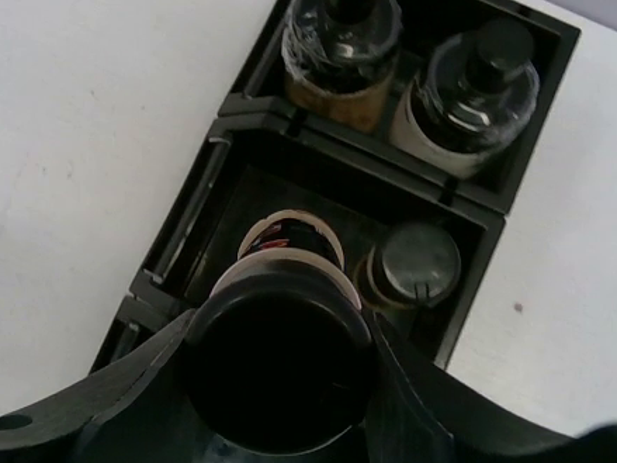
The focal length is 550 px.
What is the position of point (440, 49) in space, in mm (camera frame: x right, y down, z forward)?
(65, -88, 273)

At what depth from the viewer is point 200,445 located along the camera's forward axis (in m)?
0.336

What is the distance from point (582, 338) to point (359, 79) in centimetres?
22.9

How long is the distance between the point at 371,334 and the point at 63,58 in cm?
35.0

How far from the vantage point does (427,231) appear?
0.851 feet

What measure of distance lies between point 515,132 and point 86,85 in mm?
282

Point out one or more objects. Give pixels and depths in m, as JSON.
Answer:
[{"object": "black-capped jar", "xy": [281, 373], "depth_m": 0.120}]

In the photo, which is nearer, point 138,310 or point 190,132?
point 138,310

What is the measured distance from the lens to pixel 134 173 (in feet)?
1.219

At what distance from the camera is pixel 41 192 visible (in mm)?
367

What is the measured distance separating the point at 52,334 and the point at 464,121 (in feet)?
0.916

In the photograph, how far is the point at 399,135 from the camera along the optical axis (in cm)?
31.0

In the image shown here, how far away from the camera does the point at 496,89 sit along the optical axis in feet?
0.835

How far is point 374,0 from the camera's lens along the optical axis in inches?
10.01

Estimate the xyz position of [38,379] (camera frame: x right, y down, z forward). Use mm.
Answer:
(-172, 94, 343)

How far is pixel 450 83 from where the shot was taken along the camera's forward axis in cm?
26.6

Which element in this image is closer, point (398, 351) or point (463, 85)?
point (398, 351)

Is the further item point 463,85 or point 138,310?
point 138,310
